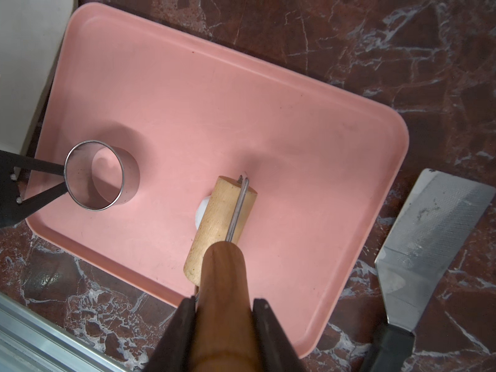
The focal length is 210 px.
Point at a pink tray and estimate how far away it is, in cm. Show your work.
Location: (207, 112)
Edge pixels: (46, 111), (364, 240)
Apparent size = √((364 - 46)² + (240 - 111)²) = 343 px
Real size ≈ 38.1 cm
Distance from the camera = focal length · real size / apparent size = 210 · 38.1 / 343 = 23.3 cm
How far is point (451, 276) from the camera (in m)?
0.21
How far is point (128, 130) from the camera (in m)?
0.25
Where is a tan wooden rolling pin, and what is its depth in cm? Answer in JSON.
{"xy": [211, 231], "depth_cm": 18.0}
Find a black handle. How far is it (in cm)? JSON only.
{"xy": [391, 349], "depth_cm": 20.6}
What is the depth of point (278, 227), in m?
0.23
